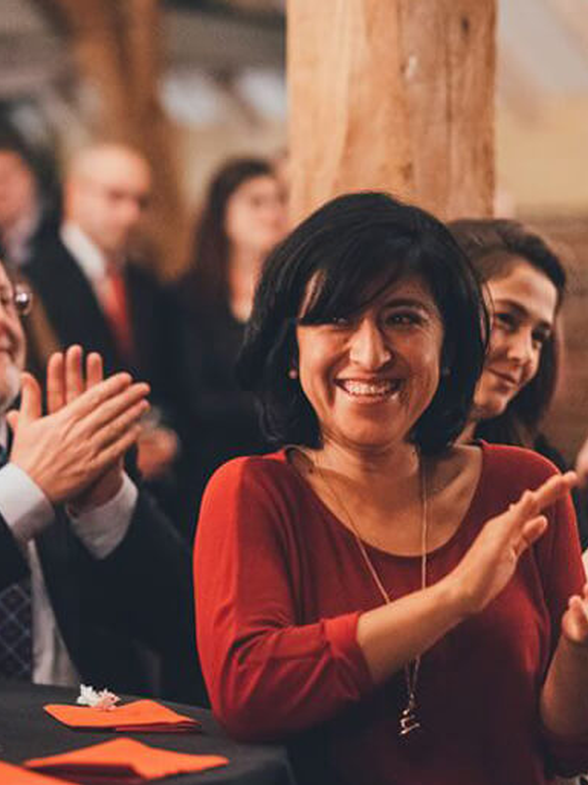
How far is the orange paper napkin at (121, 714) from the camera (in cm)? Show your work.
Edge pixels: (48, 715), (188, 716)
Real size ≈ 17.7 cm
Size in the image = √((188 - 48)² + (716 - 715)²) = 140 px
Focal length ≈ 1820 px
Depth = focal length × real size / size in the image = 1820 × 17.7 / 140 = 230.1 cm
